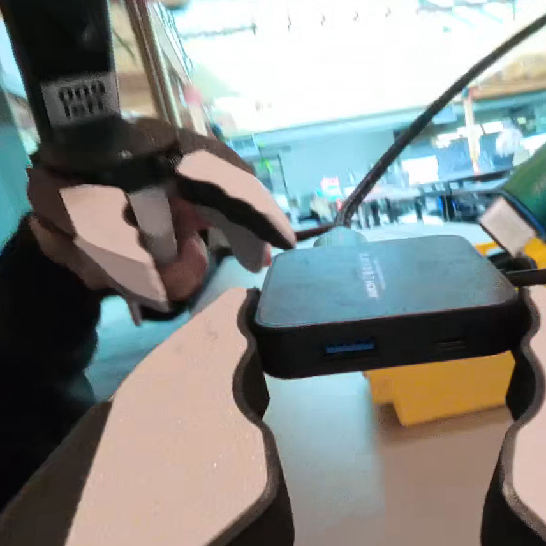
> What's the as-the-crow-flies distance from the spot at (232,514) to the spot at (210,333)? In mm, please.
Close to 47 mm.
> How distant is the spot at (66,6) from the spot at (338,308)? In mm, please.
About 233 mm, straight-line.
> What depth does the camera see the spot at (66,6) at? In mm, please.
280 mm, roughly.
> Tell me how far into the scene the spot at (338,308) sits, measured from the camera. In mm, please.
116 mm or so.
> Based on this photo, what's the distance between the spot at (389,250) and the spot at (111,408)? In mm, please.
Around 86 mm, point to point.
